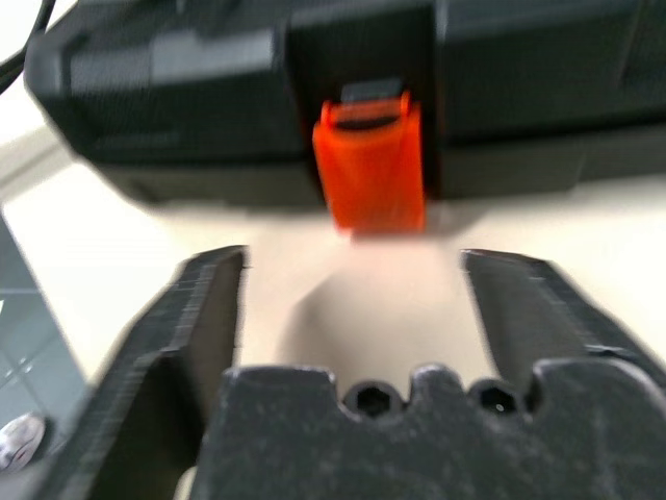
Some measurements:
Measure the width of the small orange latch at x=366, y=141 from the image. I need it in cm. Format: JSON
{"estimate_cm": 2.7}
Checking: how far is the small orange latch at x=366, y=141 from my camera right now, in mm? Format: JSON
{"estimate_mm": 99}
